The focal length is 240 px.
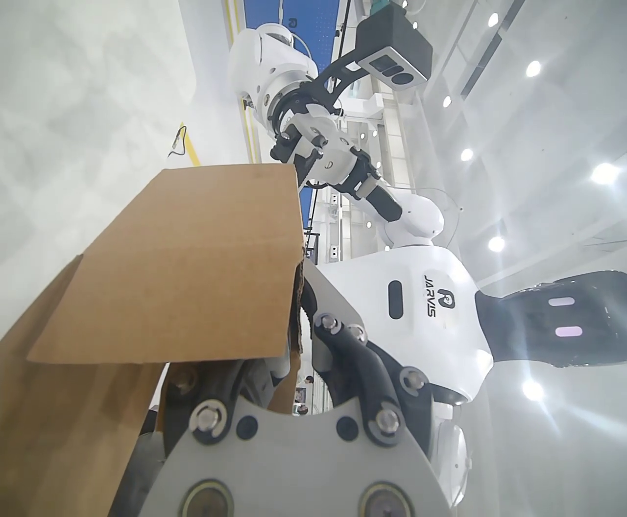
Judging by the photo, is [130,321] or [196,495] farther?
[130,321]

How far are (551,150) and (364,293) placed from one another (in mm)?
4976

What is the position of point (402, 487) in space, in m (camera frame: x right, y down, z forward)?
(0.021, 0.047, 0.045)

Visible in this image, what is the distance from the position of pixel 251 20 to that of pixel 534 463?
22.067 feet

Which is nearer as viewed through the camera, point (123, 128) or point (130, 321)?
point (130, 321)

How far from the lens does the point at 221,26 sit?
6.848 feet

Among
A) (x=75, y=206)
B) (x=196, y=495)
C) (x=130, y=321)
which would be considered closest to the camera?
(x=196, y=495)

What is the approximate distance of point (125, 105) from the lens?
0.322 m

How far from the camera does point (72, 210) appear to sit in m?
0.256

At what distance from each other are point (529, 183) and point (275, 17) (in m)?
4.360

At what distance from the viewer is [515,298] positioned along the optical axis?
42.9cm

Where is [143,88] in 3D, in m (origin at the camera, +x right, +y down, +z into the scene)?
(-0.252, -0.282, 0.357)

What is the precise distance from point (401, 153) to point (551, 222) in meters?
3.637

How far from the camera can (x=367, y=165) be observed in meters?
0.233

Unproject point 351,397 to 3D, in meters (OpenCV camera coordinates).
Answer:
(0.015, 0.039, 0.068)

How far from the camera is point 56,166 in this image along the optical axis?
0.229 meters

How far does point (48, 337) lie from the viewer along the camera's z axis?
6.5 cm

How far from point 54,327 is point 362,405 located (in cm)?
9.3

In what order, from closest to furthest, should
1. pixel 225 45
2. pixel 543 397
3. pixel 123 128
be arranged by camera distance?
pixel 123 128 < pixel 225 45 < pixel 543 397

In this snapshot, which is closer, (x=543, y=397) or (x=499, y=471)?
(x=543, y=397)

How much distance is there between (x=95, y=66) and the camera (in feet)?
0.840

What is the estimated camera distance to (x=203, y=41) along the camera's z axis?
1792mm

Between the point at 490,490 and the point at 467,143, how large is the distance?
20.735ft
